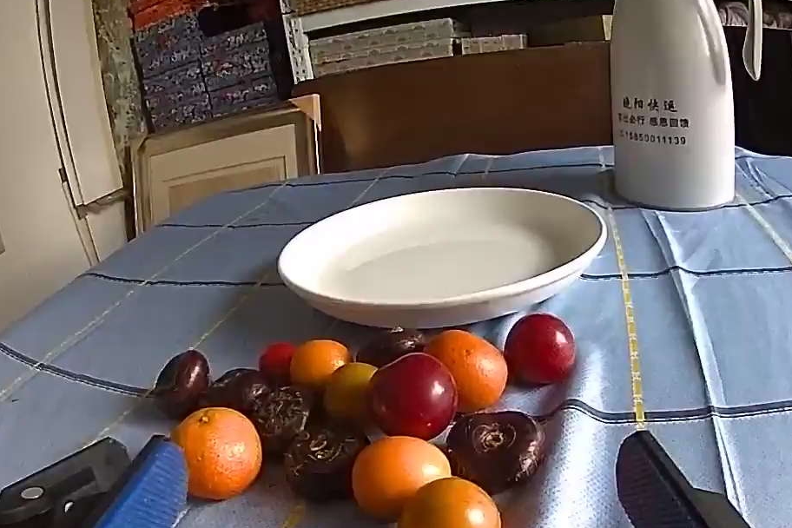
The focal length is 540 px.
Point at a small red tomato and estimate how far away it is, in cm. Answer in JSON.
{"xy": [538, 348], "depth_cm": 27.1}
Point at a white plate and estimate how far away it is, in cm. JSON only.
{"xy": [437, 258], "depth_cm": 44.9}
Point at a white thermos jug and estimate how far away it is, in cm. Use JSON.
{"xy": [669, 55], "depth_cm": 43.7}
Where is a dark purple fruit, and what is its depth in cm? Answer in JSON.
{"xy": [181, 384], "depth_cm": 28.8}
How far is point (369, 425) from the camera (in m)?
0.250
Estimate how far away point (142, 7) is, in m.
1.439
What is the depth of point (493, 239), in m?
0.465
